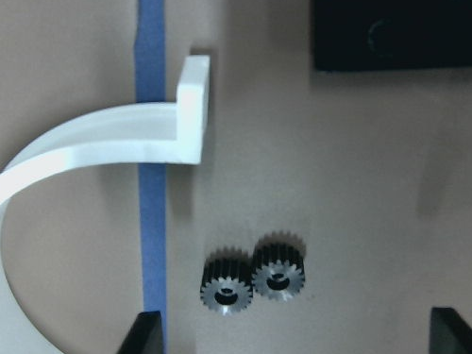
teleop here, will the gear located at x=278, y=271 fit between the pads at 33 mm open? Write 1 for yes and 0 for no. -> 1
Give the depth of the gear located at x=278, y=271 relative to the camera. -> Maybe 7 in.
